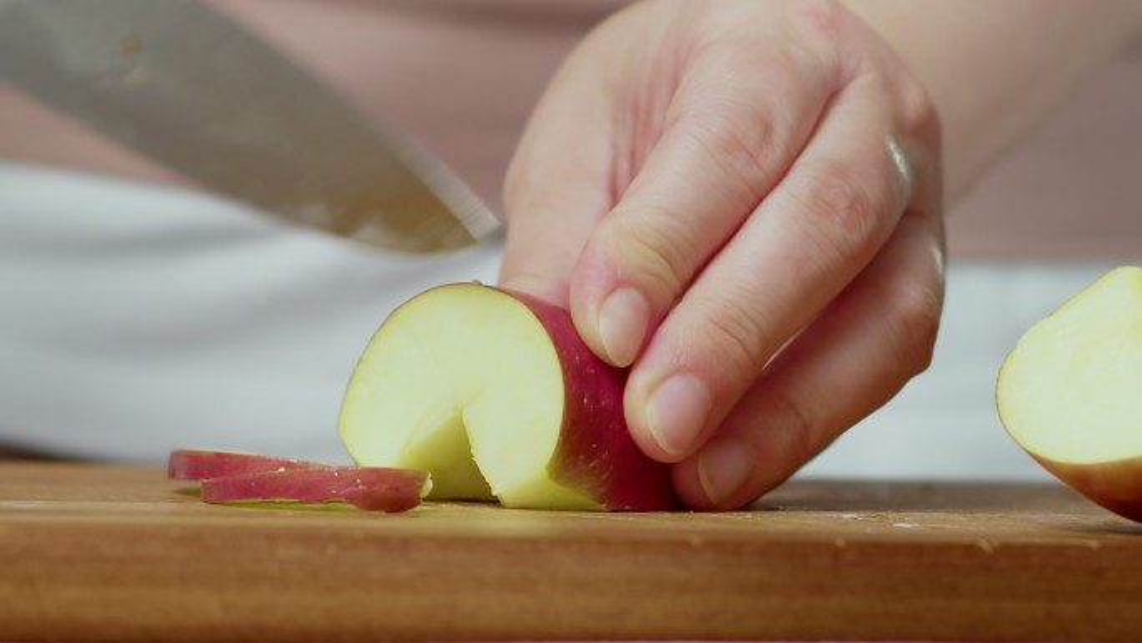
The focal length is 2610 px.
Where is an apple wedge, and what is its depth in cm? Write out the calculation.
Pixel: (498, 406)
Edge pixels: (364, 353), (668, 473)
Span in the image = sqrt((668 - 364)^2 + (473 - 353)^2) = 327 px
True span ≈ 5.3 cm
Distance = focal length * true span / span in the image = 2610 * 5.3 / 327 = 42.3 cm
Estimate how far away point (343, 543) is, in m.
0.347
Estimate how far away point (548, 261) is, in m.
0.468
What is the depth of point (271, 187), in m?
0.539
